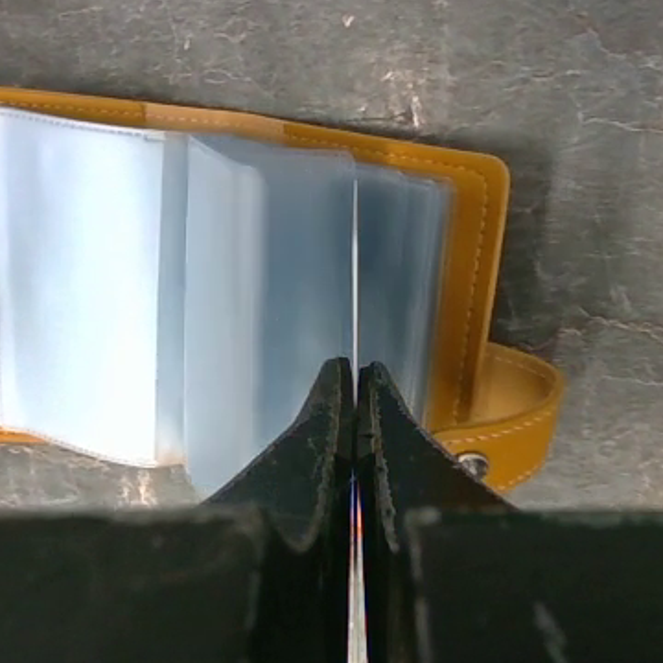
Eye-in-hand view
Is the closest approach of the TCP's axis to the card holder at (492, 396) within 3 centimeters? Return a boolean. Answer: false
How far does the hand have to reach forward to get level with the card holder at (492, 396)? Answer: 13 millimeters
